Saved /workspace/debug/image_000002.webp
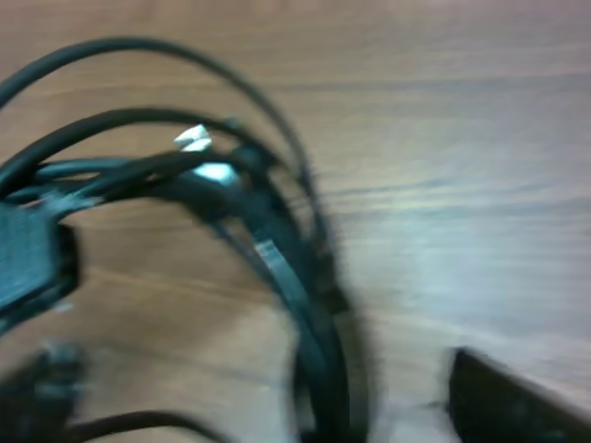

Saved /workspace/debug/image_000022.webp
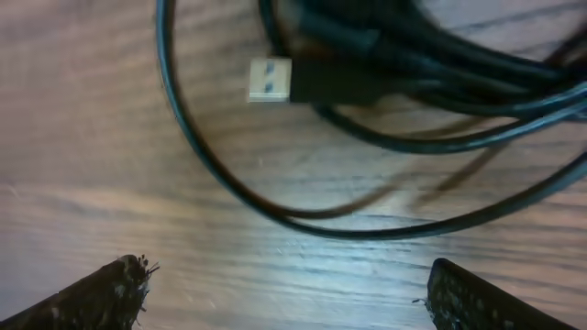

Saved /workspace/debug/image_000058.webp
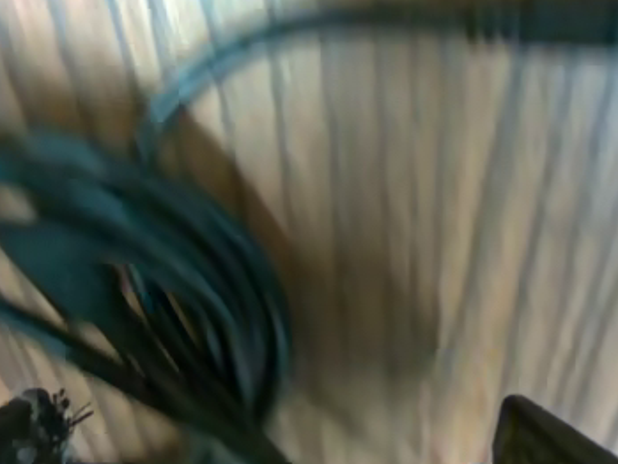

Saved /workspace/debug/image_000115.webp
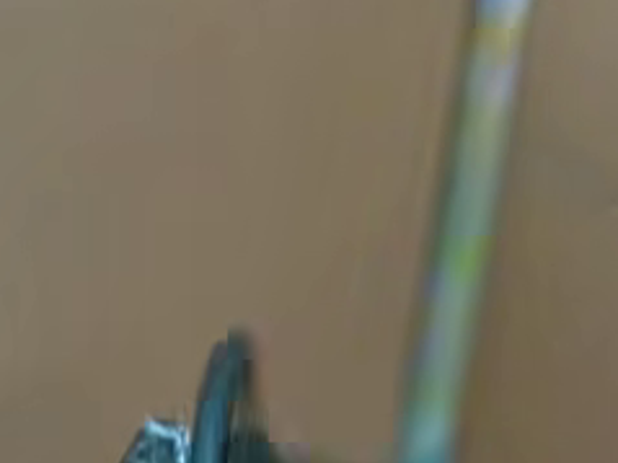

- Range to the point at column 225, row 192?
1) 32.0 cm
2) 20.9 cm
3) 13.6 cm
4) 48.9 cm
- 4
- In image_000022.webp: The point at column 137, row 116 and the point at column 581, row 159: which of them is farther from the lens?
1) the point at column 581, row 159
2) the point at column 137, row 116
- 2
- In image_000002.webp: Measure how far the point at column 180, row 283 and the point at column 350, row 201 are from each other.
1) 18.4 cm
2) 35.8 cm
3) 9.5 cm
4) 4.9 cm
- 1
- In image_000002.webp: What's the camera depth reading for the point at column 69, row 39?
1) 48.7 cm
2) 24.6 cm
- 1
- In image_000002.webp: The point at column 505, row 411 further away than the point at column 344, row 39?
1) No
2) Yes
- 1
